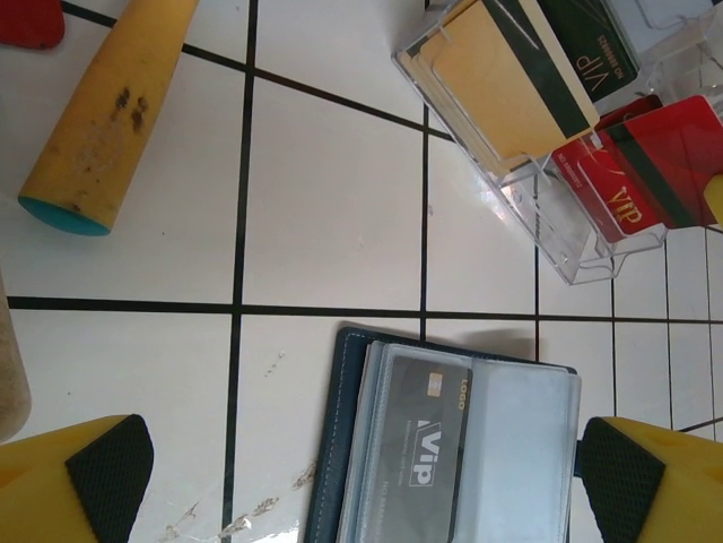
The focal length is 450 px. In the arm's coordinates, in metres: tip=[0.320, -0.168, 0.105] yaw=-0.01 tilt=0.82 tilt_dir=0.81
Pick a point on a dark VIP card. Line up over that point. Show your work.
Dark VIP card: at (425, 421)
Where the gripper would land: (216, 384)
Error right in the image ≈ 0.096 m
Error up in the image ≈ -0.023 m
Image right, in the arm's axes = (cos(yaw), sin(yaw)) = (cos(-0.01), sin(-0.01)) = (1.000, -0.010)
Image up, in the arm's axes = (-sin(yaw), cos(yaw)) = (0.010, 1.000)
Move = error right × image right + error up × image up = 0.096 × (1.000, -0.010) + (-0.023) × (0.010, 1.000) = (0.096, -0.024) m
New position = tip + move = (0.320, -0.168) + (0.096, -0.024) = (0.416, -0.192) m
Length of the move = √(0.096² + (-0.024)²) = 0.099 m
Lined up already (within 0.02 m)? 0.099 ≥ 0.02, so no
